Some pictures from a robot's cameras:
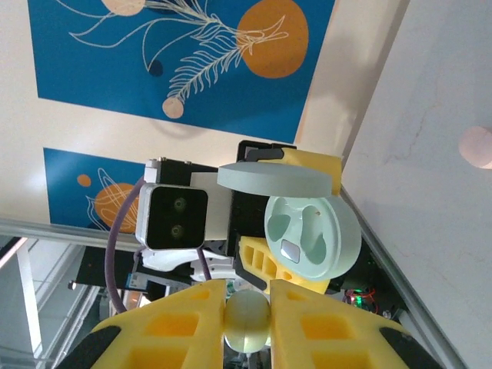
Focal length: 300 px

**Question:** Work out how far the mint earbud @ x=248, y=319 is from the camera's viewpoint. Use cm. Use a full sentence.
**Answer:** In this image, the depth of the mint earbud @ x=248, y=319 is roughly 8.4 cm.

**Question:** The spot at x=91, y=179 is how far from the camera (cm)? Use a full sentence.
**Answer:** From where the picture was taken, the spot at x=91, y=179 is about 79.4 cm away.

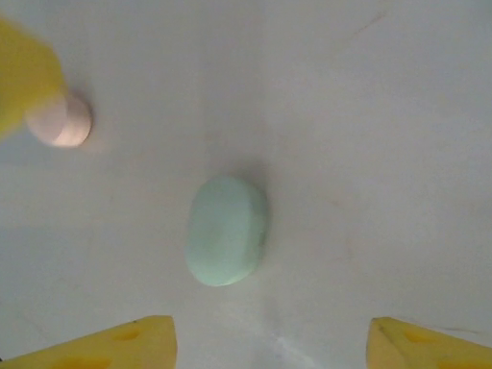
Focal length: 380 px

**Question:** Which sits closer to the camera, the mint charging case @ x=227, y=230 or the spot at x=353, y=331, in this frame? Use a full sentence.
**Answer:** Depth-wise, of the mint charging case @ x=227, y=230 and the spot at x=353, y=331, the nearer is the spot at x=353, y=331.

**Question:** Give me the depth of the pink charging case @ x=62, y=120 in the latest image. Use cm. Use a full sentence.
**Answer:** The camera is separated from the pink charging case @ x=62, y=120 in the latest image by 28.2 cm.

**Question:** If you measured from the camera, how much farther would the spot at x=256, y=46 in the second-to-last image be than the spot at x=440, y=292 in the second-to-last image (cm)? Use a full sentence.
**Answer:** How much farther the spot at x=256, y=46 in the second-to-last image is than the spot at x=440, y=292 in the second-to-last image from the camera: 25.8 cm.

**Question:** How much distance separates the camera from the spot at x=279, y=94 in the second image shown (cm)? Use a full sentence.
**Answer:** Looking through the camera, the spot at x=279, y=94 in the second image shown is about 21.8 cm away.

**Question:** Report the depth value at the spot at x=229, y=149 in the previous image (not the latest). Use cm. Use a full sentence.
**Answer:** The distance between the lens and the spot at x=229, y=149 in the previous image (not the latest) is 77.0 cm.

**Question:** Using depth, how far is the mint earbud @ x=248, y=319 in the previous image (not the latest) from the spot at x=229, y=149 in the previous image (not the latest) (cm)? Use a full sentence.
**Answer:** The 3D distance between the mint earbud @ x=248, y=319 in the previous image (not the latest) and the spot at x=229, y=149 in the previous image (not the latest) comes to 69.9 cm.

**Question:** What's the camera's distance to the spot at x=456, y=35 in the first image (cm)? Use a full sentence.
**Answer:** The range from the camera to the spot at x=456, y=35 in the first image is 45.0 cm.

